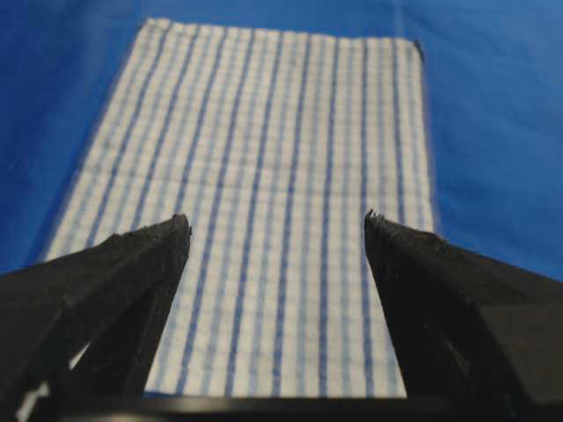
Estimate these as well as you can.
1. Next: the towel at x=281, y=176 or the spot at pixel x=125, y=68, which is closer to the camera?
The towel at x=281, y=176
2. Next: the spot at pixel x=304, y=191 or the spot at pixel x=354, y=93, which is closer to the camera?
The spot at pixel x=304, y=191
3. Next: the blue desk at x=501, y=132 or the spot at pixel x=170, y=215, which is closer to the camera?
The spot at pixel x=170, y=215
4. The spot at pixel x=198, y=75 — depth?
19.9 inches
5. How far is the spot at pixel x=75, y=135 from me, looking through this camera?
17.6 inches
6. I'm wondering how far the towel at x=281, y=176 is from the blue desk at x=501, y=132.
7.8 inches
